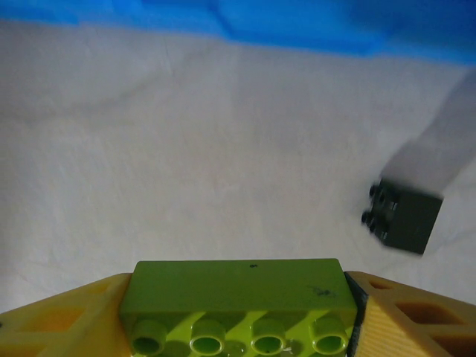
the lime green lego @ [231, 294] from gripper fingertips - 1.3 centimetres
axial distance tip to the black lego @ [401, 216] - 5.2 centimetres
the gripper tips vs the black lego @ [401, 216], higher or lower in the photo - Lower
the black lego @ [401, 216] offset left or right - Right by 8.0 centimetres
